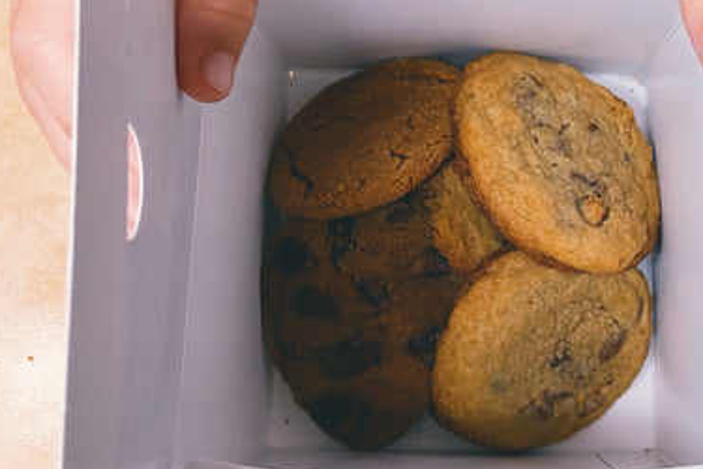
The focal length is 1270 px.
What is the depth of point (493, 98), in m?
0.363
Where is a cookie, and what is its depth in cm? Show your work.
Location: (357, 317)
Opposite edges: (357, 214), (358, 449)
Size in pixels = √((358 − 357)² + (449 − 214)²) = 235 px
Real size ≈ 6.8 cm
Depth = focal length × real size ÷ size in pixels = 1270 × 6.8 ÷ 235 = 36.7 cm
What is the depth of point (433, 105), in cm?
37.7
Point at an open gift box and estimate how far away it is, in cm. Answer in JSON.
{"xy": [209, 188], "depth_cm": 31.1}
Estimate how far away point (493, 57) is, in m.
0.376
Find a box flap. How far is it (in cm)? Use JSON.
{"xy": [102, 205], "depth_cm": 22.7}
